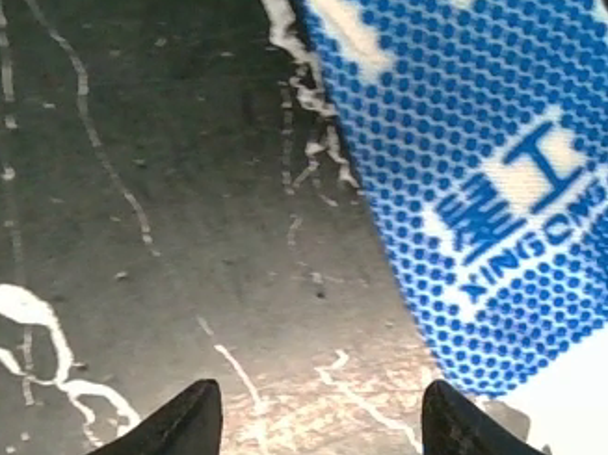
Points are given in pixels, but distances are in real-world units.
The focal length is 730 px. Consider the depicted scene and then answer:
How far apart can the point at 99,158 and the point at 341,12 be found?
8.4 cm

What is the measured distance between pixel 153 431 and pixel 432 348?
0.330 feet

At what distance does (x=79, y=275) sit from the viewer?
8.85 inches

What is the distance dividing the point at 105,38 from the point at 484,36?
102 millimetres

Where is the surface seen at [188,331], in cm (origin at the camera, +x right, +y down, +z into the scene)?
(-3.5, 3.2, 22.3)

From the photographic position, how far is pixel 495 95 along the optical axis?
0.18 meters

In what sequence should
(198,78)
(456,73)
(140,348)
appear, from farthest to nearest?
(140,348) → (198,78) → (456,73)

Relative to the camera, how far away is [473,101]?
0.18 meters

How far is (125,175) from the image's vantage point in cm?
21.5

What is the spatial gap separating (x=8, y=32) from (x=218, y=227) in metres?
0.08

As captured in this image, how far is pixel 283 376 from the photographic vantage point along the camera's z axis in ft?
0.73

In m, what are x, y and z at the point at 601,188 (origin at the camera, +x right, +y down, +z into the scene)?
(0.077, -0.010, 0.186)

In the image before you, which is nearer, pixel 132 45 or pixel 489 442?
pixel 489 442

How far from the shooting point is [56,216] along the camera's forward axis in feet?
0.73

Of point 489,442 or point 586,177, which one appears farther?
point 586,177

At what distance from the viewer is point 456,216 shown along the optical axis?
0.18 m

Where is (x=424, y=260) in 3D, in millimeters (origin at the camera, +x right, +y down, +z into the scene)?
(31, 9, 187)

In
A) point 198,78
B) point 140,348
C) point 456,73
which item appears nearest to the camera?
point 456,73

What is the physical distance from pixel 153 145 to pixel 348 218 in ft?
0.19

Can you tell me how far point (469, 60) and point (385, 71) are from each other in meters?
0.02

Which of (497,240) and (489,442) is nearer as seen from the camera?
(489,442)

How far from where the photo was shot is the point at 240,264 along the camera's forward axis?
215 millimetres

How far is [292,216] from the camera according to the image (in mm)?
209
